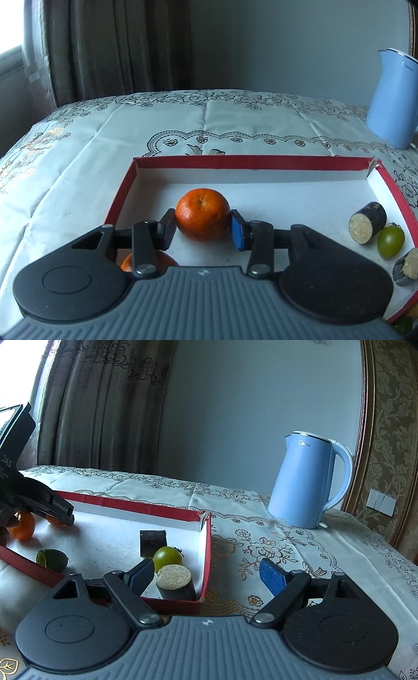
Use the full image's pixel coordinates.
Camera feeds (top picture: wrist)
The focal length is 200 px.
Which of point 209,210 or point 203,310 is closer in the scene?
point 203,310

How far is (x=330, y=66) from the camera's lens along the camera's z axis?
0.765m

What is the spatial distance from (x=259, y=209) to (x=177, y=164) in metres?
0.096

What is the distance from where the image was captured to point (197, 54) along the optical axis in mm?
1040

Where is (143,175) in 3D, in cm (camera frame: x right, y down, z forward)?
(-6.7, 1.0, 20.6)

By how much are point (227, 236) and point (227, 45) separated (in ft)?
3.553

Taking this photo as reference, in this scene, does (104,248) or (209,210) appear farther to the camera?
(209,210)

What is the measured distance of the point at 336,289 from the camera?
1.62 inches

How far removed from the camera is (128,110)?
387 mm

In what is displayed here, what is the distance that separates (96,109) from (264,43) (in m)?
0.899

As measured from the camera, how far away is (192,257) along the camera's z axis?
14.7 cm

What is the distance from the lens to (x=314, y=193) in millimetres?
197

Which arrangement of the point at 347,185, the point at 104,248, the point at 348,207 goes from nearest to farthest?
the point at 104,248
the point at 348,207
the point at 347,185

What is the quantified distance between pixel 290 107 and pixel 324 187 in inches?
10.41

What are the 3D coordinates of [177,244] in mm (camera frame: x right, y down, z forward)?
(-23, 67, 156)

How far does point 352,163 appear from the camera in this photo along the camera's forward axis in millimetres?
199

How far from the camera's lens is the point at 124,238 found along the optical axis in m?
0.093

